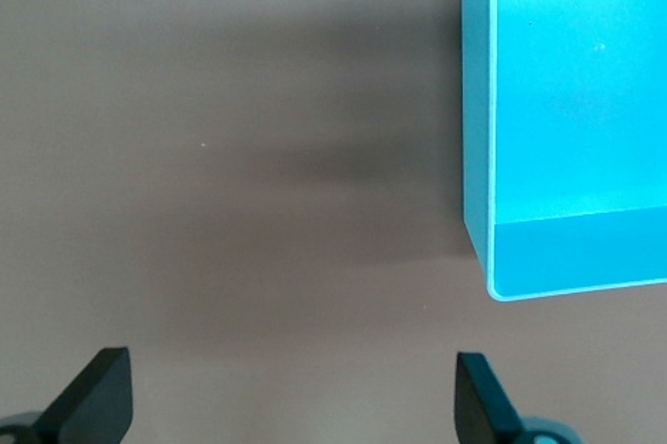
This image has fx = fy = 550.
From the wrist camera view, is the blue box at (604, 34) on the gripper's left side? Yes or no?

no

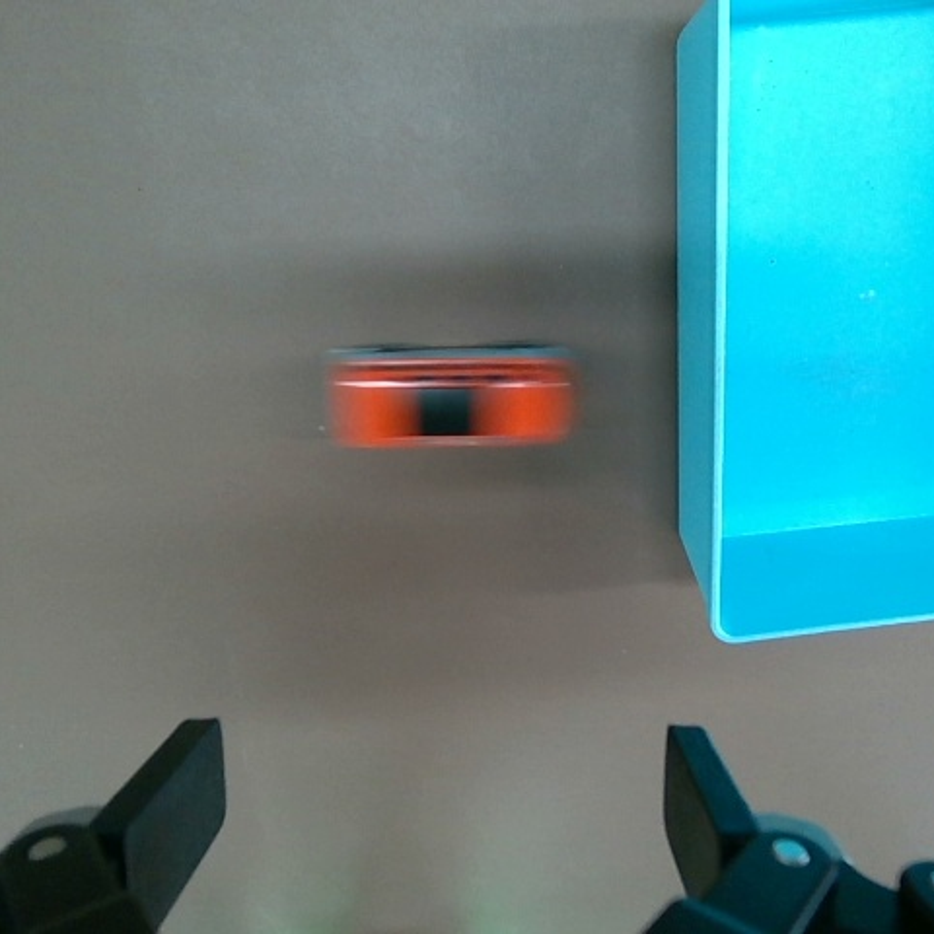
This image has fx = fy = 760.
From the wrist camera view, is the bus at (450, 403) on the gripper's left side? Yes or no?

yes

